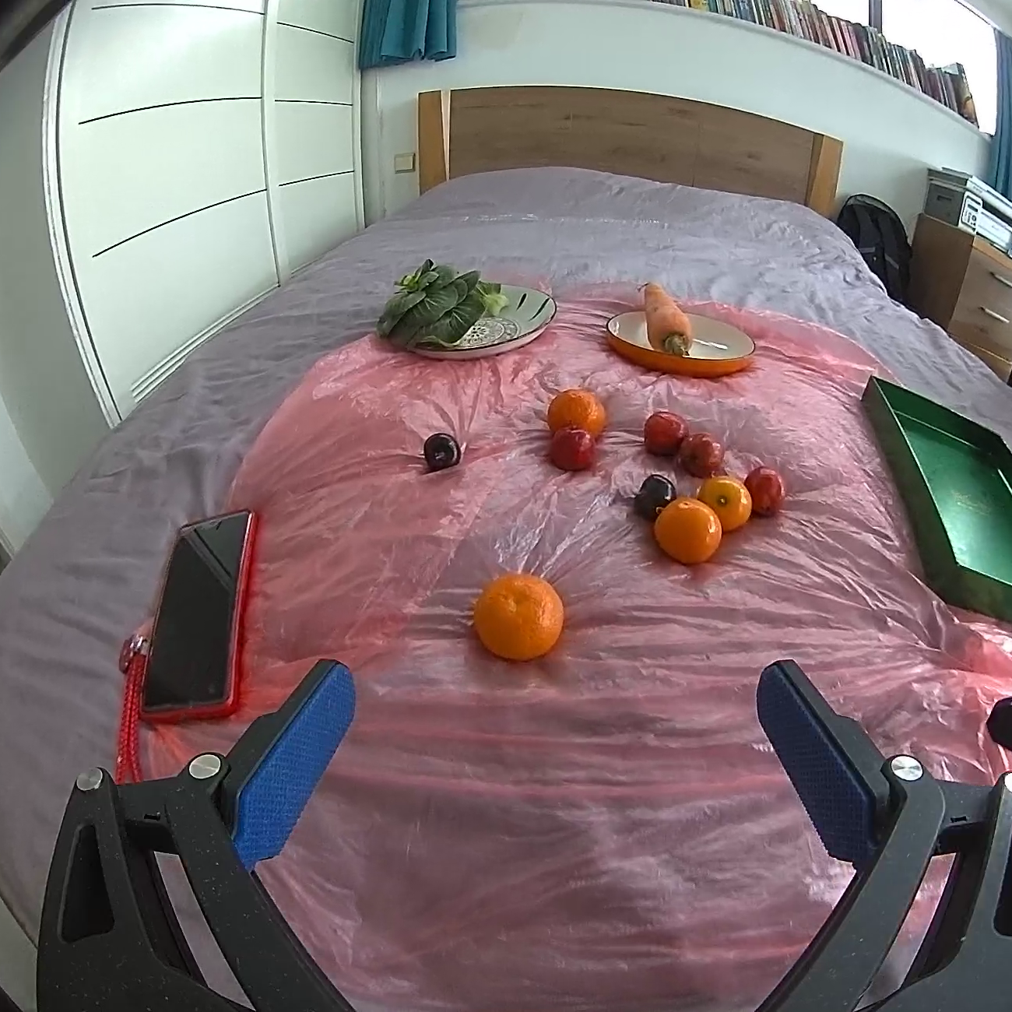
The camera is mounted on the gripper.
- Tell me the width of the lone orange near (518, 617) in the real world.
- About 4.6 cm.
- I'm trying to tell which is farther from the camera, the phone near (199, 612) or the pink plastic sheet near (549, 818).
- The phone is more distant.
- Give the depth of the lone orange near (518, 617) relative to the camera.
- I'd say 22.7 cm.
